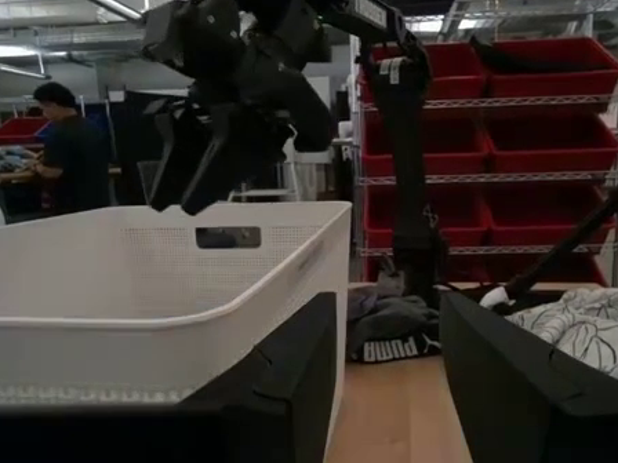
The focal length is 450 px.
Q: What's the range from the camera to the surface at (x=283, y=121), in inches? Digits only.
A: 13.0
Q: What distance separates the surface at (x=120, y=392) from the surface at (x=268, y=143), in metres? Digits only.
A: 0.219
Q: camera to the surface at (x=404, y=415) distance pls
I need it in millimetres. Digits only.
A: 394
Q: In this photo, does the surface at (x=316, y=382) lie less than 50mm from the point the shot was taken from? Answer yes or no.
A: No.
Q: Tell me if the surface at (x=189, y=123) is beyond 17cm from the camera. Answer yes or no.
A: Yes.
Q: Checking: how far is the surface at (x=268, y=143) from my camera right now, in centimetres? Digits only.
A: 33.2
